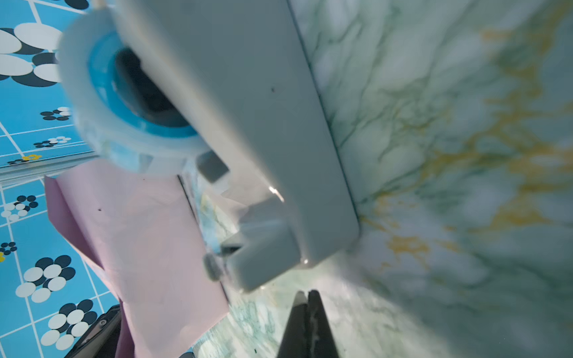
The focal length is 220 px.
### The spot at pixel (365, 316) and the spot at pixel (242, 296): how much farther off is the second one in cm?
10.3 cm

### The tape dispenser at pixel (244, 120) and the spot at pixel (382, 291): how much farther off is the second one in cm?
2.1 cm

### The spot at pixel (363, 103) and the spot at pixel (108, 224): how much farther off is the second one in cm?
13.7 cm

